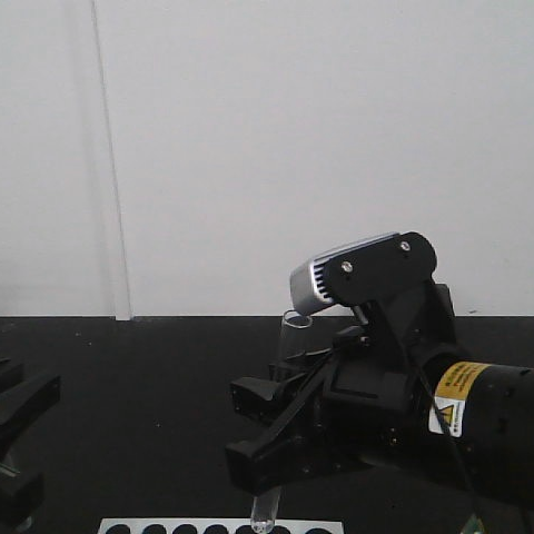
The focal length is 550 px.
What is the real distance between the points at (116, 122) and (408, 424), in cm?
74.1
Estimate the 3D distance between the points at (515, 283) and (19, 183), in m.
0.880
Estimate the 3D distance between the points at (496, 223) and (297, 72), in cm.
42.6
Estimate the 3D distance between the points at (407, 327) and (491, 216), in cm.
75.5
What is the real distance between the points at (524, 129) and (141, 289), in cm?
69.4
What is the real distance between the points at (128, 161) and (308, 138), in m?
0.292
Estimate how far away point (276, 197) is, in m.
0.916
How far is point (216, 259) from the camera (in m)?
0.964
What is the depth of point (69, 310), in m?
1.010
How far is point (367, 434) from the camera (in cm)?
26.4
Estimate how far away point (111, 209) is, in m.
0.905
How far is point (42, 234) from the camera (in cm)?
94.9
